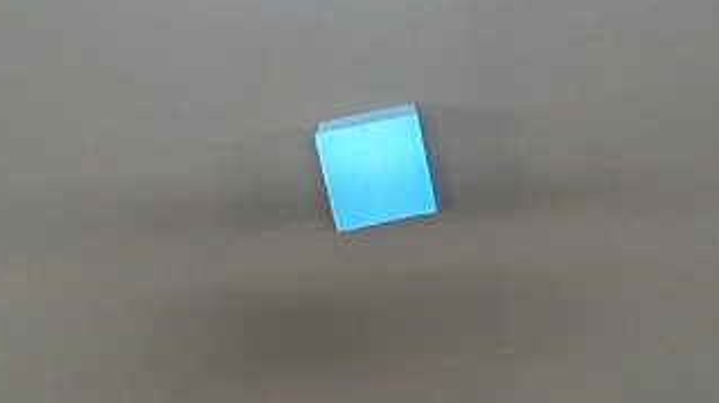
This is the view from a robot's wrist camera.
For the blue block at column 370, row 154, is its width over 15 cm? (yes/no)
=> no
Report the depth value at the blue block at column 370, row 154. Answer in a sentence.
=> It's about 53.8 cm away.
